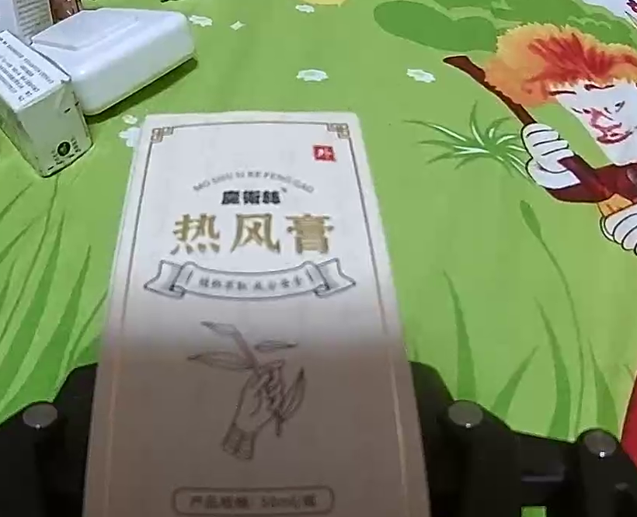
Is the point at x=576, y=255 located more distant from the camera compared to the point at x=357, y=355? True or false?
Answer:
True.
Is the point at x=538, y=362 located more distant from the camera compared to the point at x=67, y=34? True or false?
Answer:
False.
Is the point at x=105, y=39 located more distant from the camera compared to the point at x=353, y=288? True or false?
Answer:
True.
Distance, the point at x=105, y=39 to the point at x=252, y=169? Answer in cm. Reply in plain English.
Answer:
About 13 centimetres apart.
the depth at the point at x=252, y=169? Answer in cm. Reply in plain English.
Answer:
About 10 centimetres.
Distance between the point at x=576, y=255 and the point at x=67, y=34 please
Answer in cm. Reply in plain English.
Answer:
They're about 23 centimetres apart.
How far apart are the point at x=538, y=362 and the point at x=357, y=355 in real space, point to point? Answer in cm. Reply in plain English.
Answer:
Estimated: 8 centimetres.
